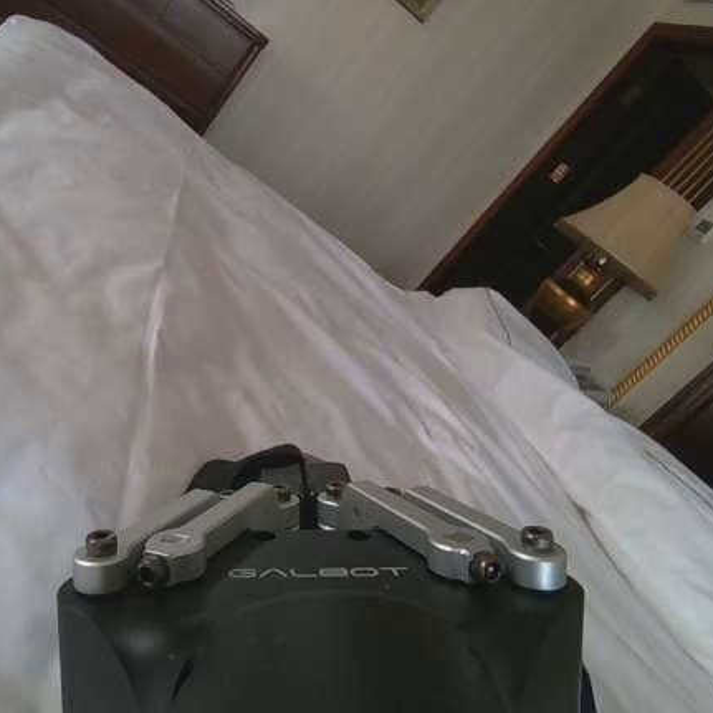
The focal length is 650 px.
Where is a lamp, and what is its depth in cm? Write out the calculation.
Location: (636, 225)
Opposite edges: (606, 258), (663, 184)
Size in the image = sqrt((663 - 606)^2 + (258 - 184)^2) = 93 px
Physical size: about 32.4 cm
Depth = focal length * physical size / size in the image = 650 * 32.4 / 93 = 226.5 cm
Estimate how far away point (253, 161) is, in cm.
335.5
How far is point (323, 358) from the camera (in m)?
0.760
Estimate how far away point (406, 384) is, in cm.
86.0
